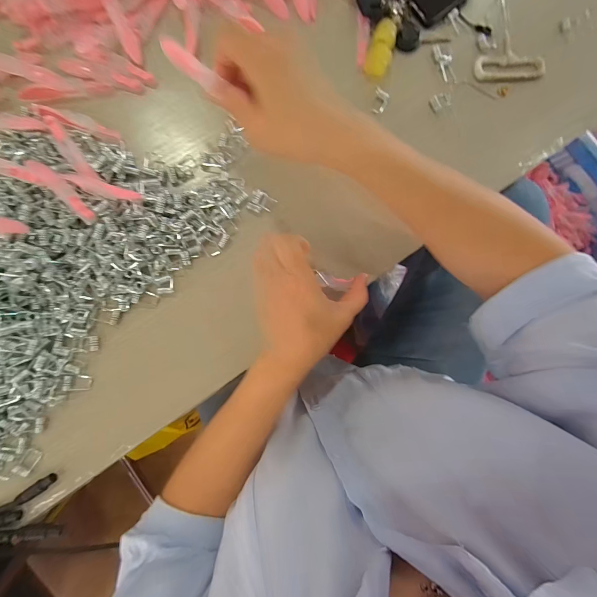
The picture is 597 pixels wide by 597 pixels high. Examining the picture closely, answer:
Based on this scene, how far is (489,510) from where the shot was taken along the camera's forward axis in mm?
183

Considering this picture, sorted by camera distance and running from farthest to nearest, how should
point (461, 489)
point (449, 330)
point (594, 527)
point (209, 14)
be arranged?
point (449, 330) > point (209, 14) > point (461, 489) > point (594, 527)

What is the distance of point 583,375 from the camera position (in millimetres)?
189

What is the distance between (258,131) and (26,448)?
337 mm

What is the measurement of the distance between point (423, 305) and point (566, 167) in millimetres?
751

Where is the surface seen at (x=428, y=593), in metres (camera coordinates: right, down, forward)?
(0.070, 0.159, 0.165)

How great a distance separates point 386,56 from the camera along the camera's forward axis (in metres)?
0.316

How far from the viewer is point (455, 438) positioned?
8.48 inches

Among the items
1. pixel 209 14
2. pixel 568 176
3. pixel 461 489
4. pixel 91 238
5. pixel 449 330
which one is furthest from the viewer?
pixel 568 176

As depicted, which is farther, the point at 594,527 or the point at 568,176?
the point at 568,176

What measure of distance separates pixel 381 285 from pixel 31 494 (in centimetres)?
62.0

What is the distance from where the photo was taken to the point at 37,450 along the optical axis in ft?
0.909

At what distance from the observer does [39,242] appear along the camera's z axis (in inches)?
10.44

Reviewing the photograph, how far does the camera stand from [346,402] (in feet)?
1.012

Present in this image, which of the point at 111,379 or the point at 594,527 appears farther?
the point at 111,379

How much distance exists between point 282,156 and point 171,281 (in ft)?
0.514

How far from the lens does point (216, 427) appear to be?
27.2 cm

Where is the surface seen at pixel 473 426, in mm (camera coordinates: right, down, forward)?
(122, 89, 213)

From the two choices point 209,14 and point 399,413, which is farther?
point 209,14

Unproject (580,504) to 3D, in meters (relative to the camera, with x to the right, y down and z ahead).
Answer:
(0.150, 0.109, 0.162)

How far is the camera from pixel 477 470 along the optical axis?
198 millimetres

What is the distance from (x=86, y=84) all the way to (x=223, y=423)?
342mm

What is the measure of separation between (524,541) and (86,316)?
35.7cm
